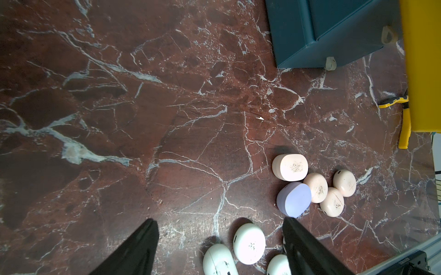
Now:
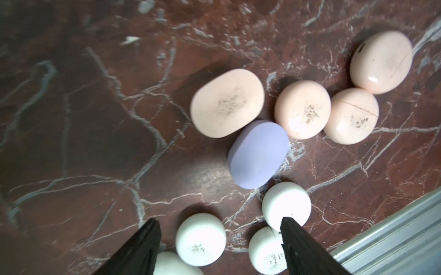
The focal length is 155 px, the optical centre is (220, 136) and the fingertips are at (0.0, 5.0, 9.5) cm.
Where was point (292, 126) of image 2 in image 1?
[312, 192]
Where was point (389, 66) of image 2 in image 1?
[349, 185]
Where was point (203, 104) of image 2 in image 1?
[287, 161]
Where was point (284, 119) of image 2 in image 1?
[310, 187]
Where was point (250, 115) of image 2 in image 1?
[301, 177]
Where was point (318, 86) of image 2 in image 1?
[324, 179]
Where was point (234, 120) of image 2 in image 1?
[295, 176]
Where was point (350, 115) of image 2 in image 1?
[334, 199]
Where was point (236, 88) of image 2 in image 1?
[300, 162]
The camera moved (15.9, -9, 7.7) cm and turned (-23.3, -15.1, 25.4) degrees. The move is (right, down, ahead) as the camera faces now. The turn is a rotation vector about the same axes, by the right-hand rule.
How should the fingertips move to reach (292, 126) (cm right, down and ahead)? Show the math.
In image 1: (312, 192)
Lens distortion: small
Without the rotation = (312, 192) rotated by (23.3, 15.1, -25.4) degrees = (382, 69)
Shift in x = 382 - 292 = 90 px
Pixels from centre = 382 - 220 = 162 px
Depth = (focal length * move right - pixels from centre * move ahead) / shift = (155 * 15.9 - 162 * 7.7) / 90 = (2464.5 - 1247.4) / 90 = 1217.1 / 90 = 13.5 cm
Right of the camera = (x - centre x) * depth / focal length = (292 - 220) * 13.5 / 155 = 6.3 cm
Down from the camera = (y - centre y) * depth / focal length = (126 - 136) * 13.5 / 155 = -0.9 cm
From the fingertips = (right, down, depth) - fingertips = (6.3, -0.9, 13.5) - (0.0, 5.0, 9.5) = (6.3, -5.9, 4.0) cm
Would the fingertips close on that exact spot? no
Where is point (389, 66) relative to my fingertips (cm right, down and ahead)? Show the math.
In image 1: (349, 185)
Lens distortion: small
Without the rotation = (349, 185) rotated by (23.3, 15.1, -25.4) degrees = (444, 33)
Shift in x = 444 - 389 = 55 px
Pixels from centre = 444 - 220 = 224 px
Depth = (focal length * move right - pixels from centre * move ahead) / shift = (155 * 15.9 - 224 * 7.7) / 55 = (2464.5 - 1724.8) / 55 = 739.7 / 55 = 13.4 cm
Right of the camera ≈ 14.7 cm
Down from the camera ≈ -5.8 cm
From the fingertips = (right, down, depth) - fingertips = (14.7, -5.8, 13.4) - (0.0, 5.0, 9.5) = (14.7, -10.8, 3.9) cm
Would the fingertips close on that exact spot? no
